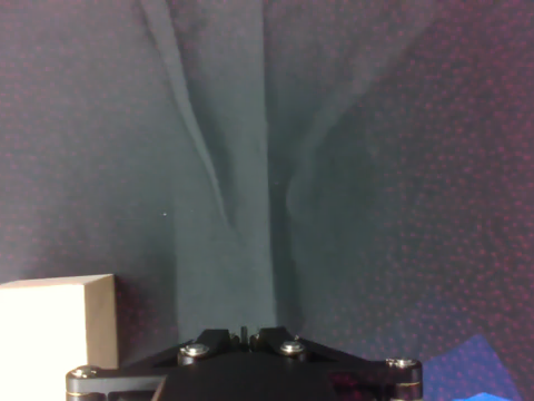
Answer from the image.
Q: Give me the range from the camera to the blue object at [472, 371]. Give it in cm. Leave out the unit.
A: 31.1
